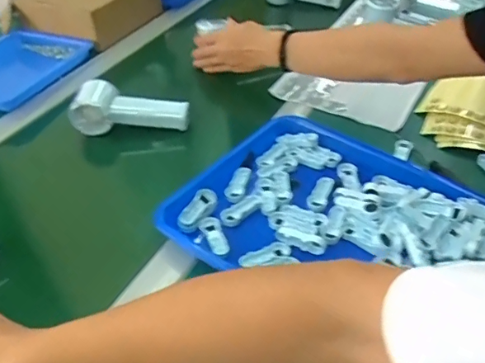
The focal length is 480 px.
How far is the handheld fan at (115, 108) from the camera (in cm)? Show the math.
Edges: (68, 108), (189, 108)
True size ≈ 16.2 cm
Size in the image = 189 − 68 = 121 px
Distance = focal length × true size ÷ size in the image = 480 × 16.2 ÷ 121 = 64.3 cm
